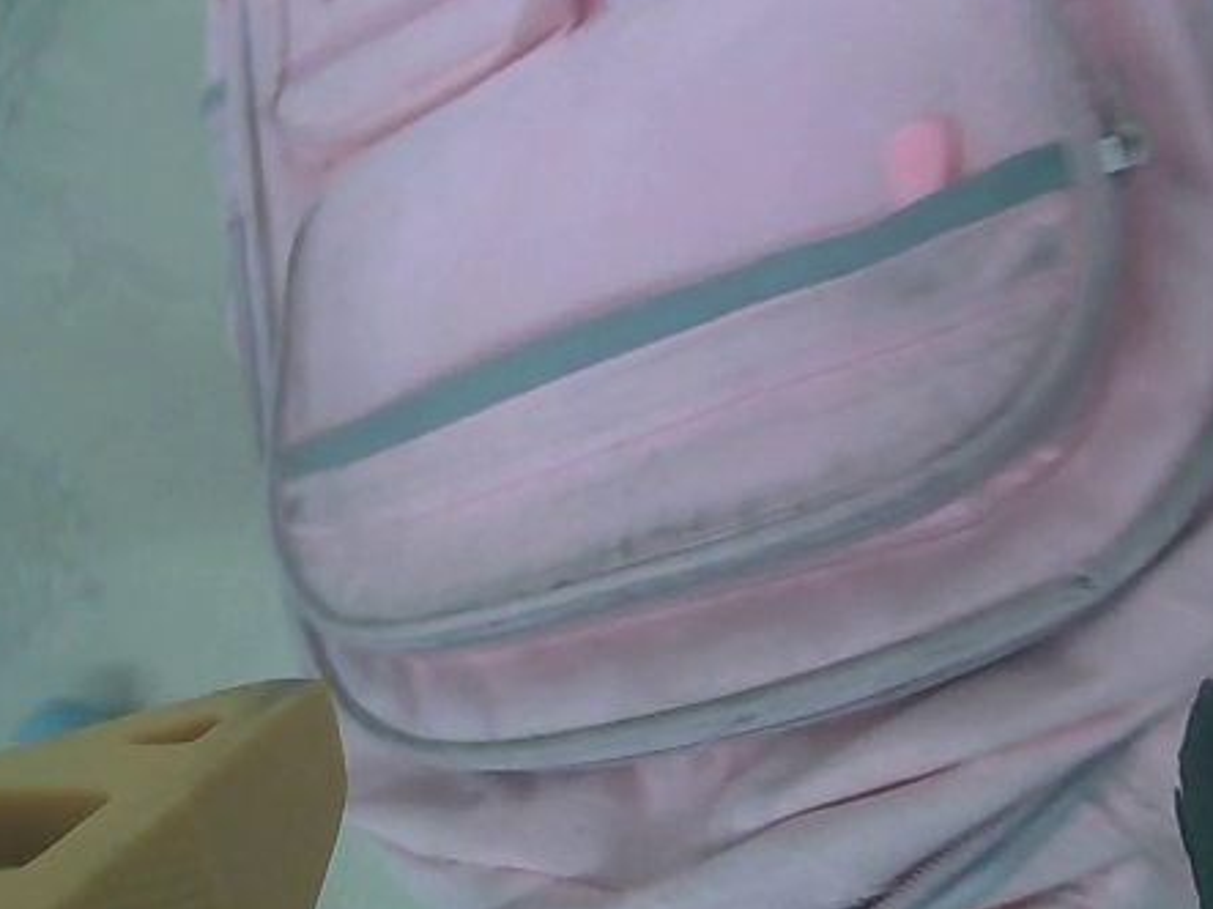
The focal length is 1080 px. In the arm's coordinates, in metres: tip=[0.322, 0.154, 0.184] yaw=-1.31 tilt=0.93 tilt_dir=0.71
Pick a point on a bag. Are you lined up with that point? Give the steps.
Bag: pixel (877, 182)
Spot straight below the gripper: (1098, 725)
Offset right in the image ≈ -0.030 m
Offset up in the image ≈ 0.105 m
Image right, in the arm's axes = (cos(yaw), sin(yaw)) = (cos(-1.31), sin(-1.31)) = (0.258, -0.966)
Image up, in the arm's axes = (-sin(yaw), cos(yaw)) = (0.966, 0.258)
Move = offset right * image right + offset up * image up = -0.030 * (0.258, -0.966) + 0.105 * (0.966, 0.258) = (0.094, 0.056) m
New position = tip + move = (0.322, 0.154) + (0.094, 0.056) = (0.416, 0.210) m
Length of the move = sqrt(0.094^2 + 0.056^2) = 0.109 m
Lined up (within 0.02 m)? 0.109 >= 0.02, so no
